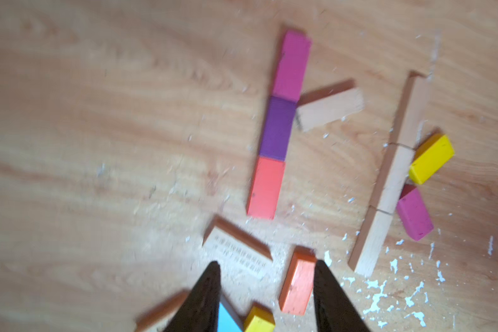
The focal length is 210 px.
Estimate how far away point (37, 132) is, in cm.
19.3
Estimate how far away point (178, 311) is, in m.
0.067
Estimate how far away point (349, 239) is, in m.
0.263
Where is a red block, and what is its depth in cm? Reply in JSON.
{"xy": [267, 188], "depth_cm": 22.3}
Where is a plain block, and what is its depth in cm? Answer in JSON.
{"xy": [329, 109], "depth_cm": 22.7}
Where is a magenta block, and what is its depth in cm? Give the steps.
Pixel: (413, 214)
Edges: (403, 189), (423, 237)
Size in the image = sqrt((423 - 403)^2 + (237 - 189)^2) = 52 px
True size ≈ 6.3 cm
Depth = focal length * true size / size in the image = 210 * 6.3 / 52 = 25.4 cm
